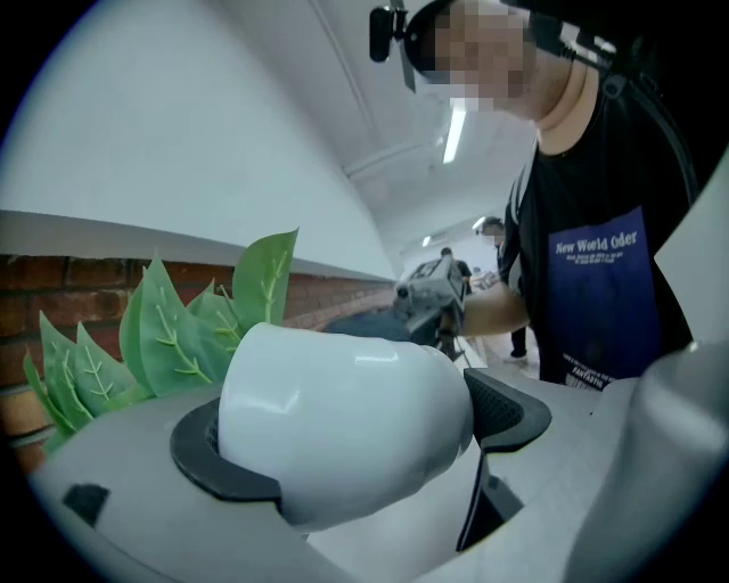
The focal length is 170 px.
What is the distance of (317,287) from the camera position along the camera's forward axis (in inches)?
31.26

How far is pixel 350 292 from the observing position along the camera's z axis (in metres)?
1.175

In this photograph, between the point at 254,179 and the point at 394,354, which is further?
the point at 254,179

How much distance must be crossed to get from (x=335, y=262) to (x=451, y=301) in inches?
23.80

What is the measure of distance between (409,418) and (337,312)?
0.870 m

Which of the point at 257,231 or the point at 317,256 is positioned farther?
the point at 317,256

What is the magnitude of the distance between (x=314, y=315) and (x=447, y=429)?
2.272 ft

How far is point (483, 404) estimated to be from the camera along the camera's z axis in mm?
60

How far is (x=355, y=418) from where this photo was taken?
0.154 ft

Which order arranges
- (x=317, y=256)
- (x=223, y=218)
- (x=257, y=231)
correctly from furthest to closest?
(x=317, y=256), (x=257, y=231), (x=223, y=218)

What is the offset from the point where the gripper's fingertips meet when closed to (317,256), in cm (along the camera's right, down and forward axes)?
(-19.8, -17.4, 48.1)

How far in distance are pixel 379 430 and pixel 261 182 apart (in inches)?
23.12

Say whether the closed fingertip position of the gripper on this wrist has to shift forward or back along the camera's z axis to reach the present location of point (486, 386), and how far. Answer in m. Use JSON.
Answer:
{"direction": "back", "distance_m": 0.050}

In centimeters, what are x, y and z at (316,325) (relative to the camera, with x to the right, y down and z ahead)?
(-22.2, 14.0, 67.5)

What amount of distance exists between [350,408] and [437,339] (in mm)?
211

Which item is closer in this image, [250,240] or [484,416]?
[484,416]

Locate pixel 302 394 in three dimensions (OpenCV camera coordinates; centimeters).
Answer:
(-2.2, 3.3, 4.9)

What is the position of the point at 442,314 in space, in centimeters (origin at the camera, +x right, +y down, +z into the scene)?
(9.5, 3.2, 21.9)

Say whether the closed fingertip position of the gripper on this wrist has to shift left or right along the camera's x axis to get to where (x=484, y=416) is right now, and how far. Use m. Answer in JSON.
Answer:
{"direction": "right", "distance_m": 0.043}

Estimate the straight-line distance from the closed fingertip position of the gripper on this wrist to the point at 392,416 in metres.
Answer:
0.062

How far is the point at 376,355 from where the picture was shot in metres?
0.064

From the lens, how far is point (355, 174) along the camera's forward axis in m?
2.104

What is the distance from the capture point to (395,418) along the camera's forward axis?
0.161ft

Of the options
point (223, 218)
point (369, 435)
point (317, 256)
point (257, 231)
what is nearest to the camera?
point (369, 435)

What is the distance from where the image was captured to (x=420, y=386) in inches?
2.27

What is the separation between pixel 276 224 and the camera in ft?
1.361
